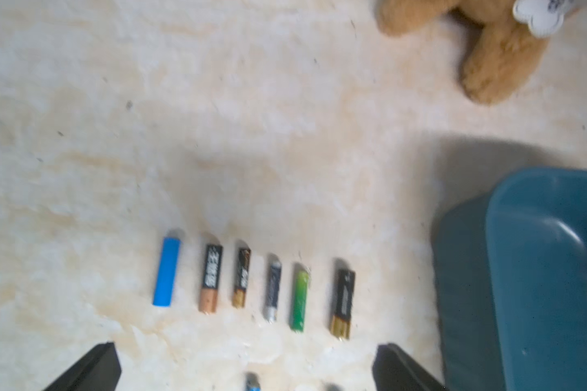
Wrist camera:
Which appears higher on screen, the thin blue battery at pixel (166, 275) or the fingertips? The thin blue battery at pixel (166, 275).
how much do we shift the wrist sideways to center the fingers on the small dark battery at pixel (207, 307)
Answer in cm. 3.4 centimetres to the left.
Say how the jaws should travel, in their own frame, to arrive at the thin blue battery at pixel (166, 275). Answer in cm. 6.6 centimetres to the left, 5.1 centimetres down, 9.8 centimetres forward.
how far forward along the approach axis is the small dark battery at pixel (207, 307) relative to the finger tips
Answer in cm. 8.6 centimetres.
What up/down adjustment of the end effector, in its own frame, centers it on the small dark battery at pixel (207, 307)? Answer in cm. 6.9 centimetres down.
